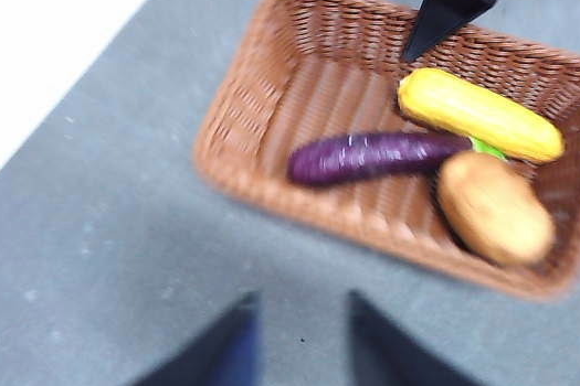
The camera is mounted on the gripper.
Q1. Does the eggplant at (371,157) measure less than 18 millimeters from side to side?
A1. Nope

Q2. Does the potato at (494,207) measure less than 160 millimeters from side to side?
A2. Yep

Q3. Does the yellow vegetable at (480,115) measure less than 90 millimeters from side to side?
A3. Yep

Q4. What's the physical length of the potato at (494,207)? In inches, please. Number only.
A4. 4.2

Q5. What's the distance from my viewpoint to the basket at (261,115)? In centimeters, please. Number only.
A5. 49.6

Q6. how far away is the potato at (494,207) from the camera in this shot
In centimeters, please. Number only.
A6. 39.9

